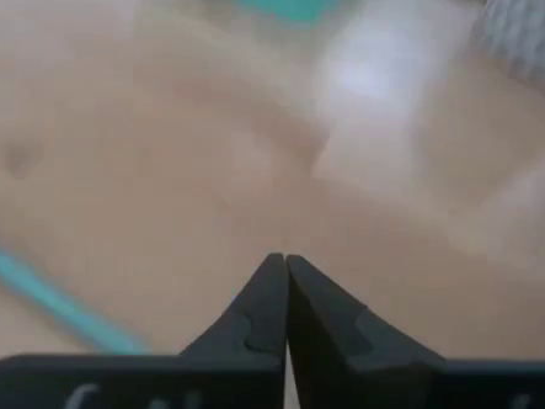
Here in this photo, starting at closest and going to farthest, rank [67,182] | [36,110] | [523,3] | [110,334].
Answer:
[110,334] < [67,182] < [36,110] < [523,3]

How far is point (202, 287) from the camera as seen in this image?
0.165m

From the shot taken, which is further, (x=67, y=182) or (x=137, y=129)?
(x=137, y=129)

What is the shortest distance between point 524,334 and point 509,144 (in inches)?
5.85

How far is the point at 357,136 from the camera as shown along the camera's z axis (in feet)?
0.832

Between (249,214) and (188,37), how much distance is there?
6.73 inches

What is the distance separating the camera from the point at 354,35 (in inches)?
13.62

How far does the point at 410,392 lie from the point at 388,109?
0.267 metres

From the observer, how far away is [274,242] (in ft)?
0.616

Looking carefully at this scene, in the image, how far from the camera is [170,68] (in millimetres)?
262

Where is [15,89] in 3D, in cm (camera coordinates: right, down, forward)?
(-15.0, -6.7, 22.0)

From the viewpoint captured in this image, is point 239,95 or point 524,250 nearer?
point 524,250

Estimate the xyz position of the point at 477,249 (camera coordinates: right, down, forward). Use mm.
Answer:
(106, 23, 211)

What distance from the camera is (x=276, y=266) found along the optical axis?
86mm

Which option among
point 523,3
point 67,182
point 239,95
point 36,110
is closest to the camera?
point 67,182

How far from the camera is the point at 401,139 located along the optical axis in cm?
26.1

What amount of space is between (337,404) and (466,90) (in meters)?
0.320

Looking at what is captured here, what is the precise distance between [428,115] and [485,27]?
17.1 centimetres

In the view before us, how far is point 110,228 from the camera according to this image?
17.4 cm

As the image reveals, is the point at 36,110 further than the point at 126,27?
No

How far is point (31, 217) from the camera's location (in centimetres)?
16.9

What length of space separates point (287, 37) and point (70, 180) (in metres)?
0.213

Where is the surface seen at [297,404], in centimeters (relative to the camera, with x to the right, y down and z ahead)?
(0.9, 7.2, 14.3)
